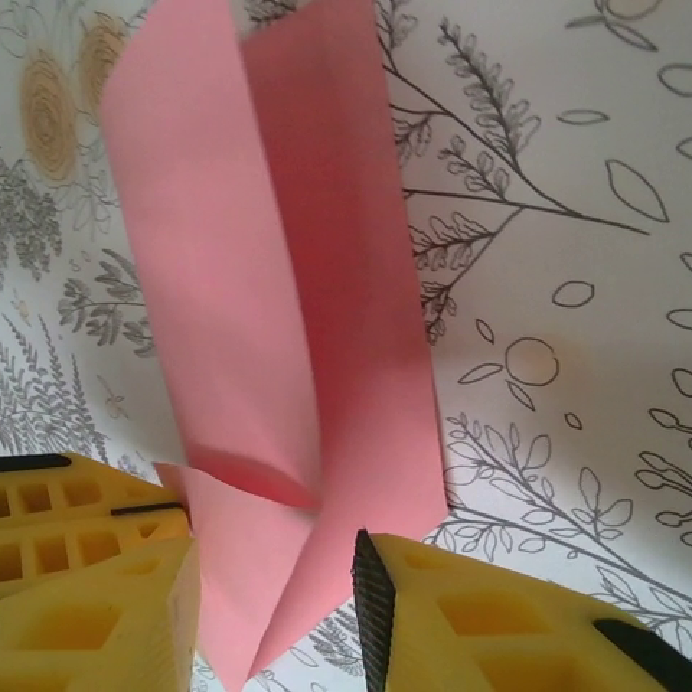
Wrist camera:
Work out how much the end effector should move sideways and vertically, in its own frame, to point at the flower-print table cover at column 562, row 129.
42 millimeters to the right, 66 millimeters up
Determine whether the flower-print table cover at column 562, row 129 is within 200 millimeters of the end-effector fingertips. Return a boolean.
True
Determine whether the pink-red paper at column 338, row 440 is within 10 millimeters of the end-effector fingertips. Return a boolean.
False
